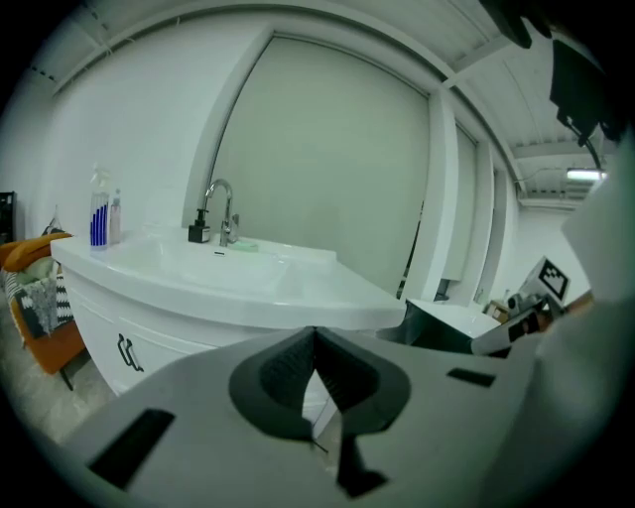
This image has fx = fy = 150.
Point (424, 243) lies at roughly one hundred four centimetres from the camera.
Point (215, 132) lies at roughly fifty-eight centimetres from the camera.
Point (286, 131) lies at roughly seventy-two centimetres from the camera.
